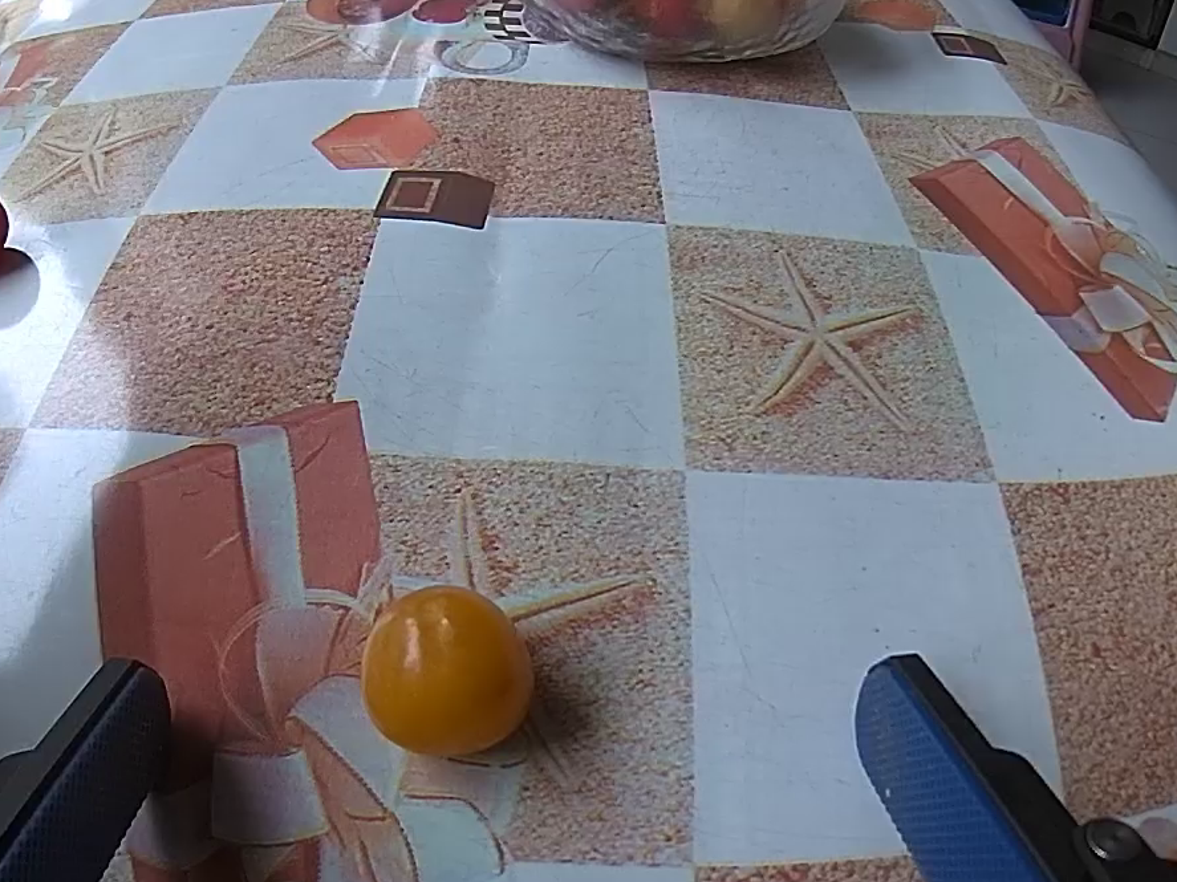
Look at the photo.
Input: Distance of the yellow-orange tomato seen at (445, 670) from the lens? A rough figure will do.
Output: approx. 4 inches
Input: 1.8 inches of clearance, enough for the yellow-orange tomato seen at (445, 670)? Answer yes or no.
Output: yes
